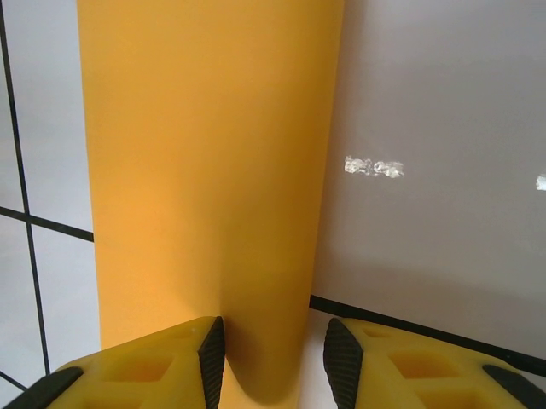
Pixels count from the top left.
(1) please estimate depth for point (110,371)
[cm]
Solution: 6.3
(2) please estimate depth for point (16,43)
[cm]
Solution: 12.4
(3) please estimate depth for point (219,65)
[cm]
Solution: 8.3
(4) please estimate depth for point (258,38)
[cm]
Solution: 7.7
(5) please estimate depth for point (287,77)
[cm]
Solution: 7.6
